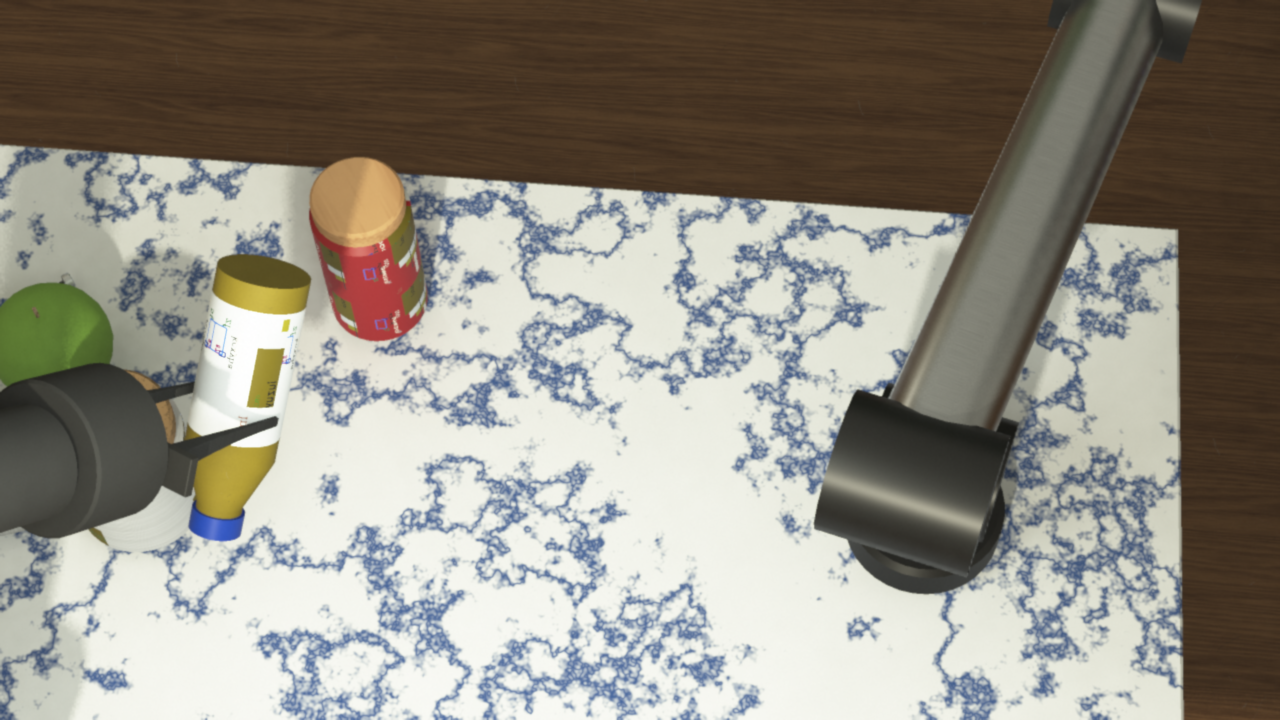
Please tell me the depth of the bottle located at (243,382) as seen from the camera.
around 1.30 m
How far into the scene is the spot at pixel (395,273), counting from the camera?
around 1.54 m
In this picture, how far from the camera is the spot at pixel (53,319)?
around 1.54 m
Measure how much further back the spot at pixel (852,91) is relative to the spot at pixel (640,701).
around 0.96 m
